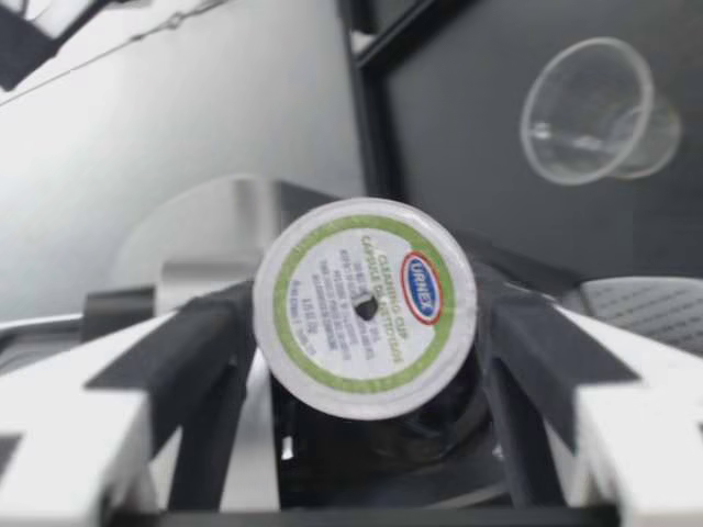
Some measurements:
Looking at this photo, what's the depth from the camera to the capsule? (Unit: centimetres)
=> The camera sees the capsule at a depth of 12.2 centimeters.
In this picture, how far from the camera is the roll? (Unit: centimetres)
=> I can't tell, because I don't see any roll.
